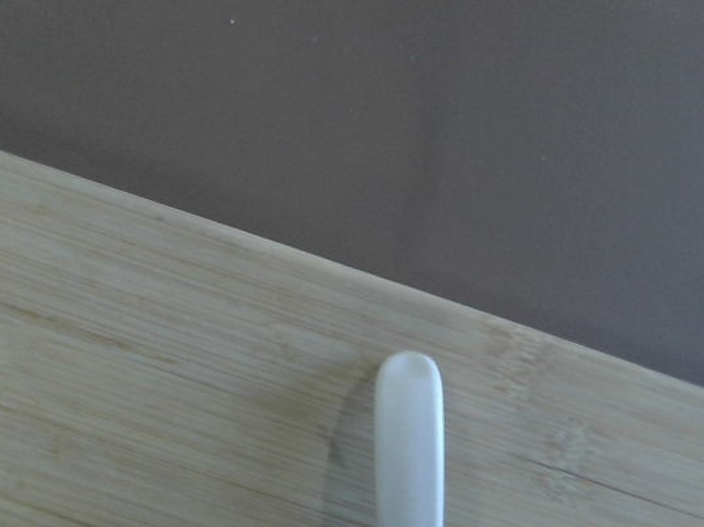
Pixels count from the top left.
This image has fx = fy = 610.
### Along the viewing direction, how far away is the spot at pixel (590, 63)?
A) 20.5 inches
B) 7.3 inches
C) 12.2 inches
B

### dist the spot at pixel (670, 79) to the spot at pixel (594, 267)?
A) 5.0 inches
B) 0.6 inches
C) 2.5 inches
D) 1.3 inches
C

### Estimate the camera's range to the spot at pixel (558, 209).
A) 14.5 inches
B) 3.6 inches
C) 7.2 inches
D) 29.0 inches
C

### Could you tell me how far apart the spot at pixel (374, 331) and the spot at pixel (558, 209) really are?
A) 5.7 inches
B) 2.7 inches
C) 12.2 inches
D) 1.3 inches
B

